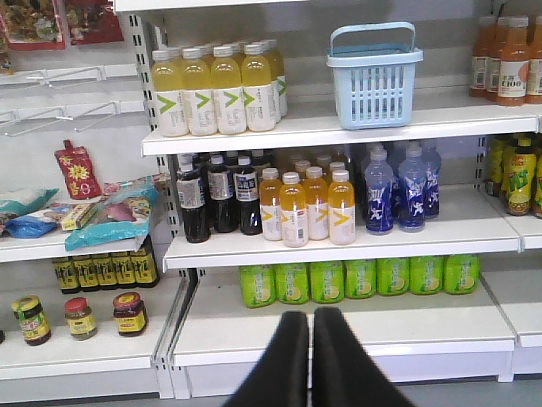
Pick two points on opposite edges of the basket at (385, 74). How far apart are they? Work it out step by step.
True span ≈ 17.1 cm
Edges: (333, 78), (415, 73)
Span in pixels = sqrt((415 - 333)^2 + (78 - 73)^2) = 82 px
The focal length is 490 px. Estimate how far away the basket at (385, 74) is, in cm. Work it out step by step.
Distance from the camera = focal length * true span / span in pixels = 490 * 17.1 / 82 = 102.2 cm
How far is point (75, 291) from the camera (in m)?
1.598
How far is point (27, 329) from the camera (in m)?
1.335
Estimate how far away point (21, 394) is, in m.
1.326
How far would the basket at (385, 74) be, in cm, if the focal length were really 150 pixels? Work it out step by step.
Distance from the camera = focal length * true span / span in pixels = 150 * 17.1 / 82 = 31.3 cm
